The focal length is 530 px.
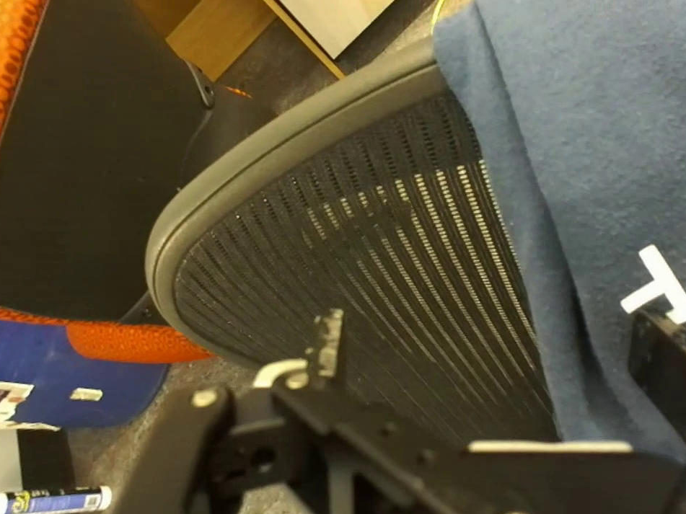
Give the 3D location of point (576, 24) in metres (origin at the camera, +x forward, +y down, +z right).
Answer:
(0.155, -0.070, 0.071)

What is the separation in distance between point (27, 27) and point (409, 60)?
0.540 metres

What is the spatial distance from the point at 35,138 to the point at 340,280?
0.455 metres

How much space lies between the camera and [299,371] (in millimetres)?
118

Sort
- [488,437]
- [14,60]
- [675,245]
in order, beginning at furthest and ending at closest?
[14,60] → [488,437] → [675,245]

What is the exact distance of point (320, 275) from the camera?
30.6 centimetres

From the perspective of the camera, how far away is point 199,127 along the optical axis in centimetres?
82.7

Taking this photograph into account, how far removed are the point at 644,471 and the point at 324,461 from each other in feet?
0.185

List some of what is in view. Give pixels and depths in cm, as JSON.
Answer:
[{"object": "bin", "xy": [101, 376], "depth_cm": 146.0}]

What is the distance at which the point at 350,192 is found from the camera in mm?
260

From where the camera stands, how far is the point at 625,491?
82 mm

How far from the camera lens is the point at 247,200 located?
10.83 inches

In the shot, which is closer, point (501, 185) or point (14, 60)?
point (501, 185)

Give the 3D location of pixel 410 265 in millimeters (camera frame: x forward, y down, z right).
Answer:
(294, 5, 38)

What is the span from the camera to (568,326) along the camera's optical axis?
0.168m

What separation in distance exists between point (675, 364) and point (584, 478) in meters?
0.061

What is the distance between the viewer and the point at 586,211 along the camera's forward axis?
0.150m

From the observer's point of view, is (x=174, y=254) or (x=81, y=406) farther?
(x=81, y=406)
